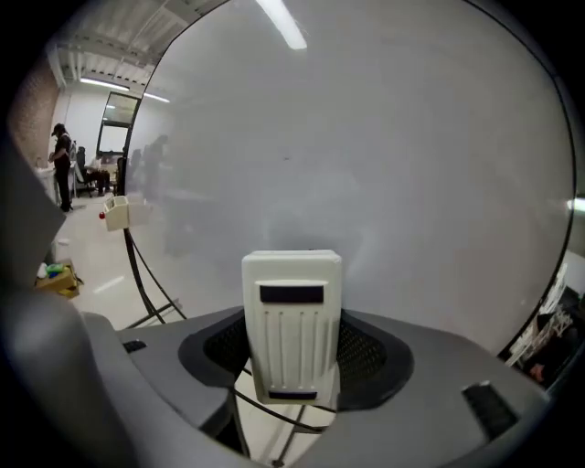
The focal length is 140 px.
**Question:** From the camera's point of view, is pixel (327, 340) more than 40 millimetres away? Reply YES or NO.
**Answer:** YES

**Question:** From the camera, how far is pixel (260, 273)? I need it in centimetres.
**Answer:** I'd say 7.3 centimetres.

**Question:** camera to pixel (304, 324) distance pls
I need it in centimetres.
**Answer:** About 6.7 centimetres.

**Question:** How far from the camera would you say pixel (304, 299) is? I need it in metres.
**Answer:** Its depth is about 0.070 metres.

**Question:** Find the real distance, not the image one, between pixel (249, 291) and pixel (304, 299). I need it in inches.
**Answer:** Estimated: 1.2 inches.

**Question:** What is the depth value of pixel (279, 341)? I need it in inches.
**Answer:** It's about 2.6 inches away.

